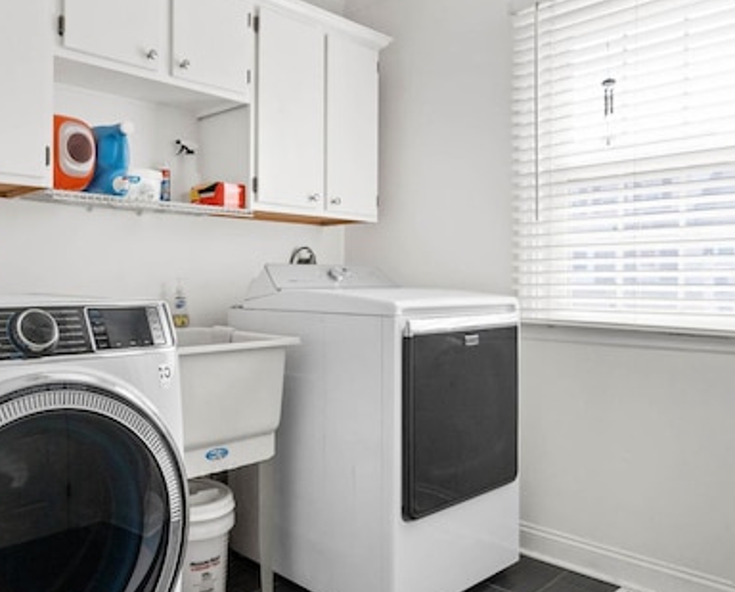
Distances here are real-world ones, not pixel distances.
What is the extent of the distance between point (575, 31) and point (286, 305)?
4.92ft

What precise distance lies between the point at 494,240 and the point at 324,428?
1.14 m

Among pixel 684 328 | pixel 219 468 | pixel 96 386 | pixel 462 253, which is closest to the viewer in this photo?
pixel 96 386

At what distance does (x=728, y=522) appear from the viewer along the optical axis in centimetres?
237

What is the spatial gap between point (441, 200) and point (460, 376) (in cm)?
102

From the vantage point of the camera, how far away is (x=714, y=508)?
2.39m

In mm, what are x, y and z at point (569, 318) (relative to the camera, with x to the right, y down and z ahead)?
(752, 91, 2669)

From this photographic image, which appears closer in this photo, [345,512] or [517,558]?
[345,512]

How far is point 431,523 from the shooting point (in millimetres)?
2196

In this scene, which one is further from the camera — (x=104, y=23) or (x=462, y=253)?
(x=462, y=253)

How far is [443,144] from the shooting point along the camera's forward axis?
305 centimetres

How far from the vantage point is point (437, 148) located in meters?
3.07

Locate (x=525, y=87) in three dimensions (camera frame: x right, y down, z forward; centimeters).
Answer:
(61, -83, 280)

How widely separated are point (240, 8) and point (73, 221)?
99cm

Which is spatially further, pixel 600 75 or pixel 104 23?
pixel 600 75

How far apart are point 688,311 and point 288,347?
136 cm

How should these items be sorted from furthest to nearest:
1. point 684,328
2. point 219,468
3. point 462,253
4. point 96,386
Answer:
point 462,253 → point 684,328 → point 219,468 → point 96,386

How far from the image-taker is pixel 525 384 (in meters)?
2.83

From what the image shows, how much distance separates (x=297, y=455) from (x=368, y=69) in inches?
68.4

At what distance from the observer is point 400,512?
2083 millimetres

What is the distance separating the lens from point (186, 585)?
6.68 ft

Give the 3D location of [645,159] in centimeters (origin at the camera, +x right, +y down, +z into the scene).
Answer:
(96, -47, 252)

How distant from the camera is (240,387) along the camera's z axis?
6.60ft
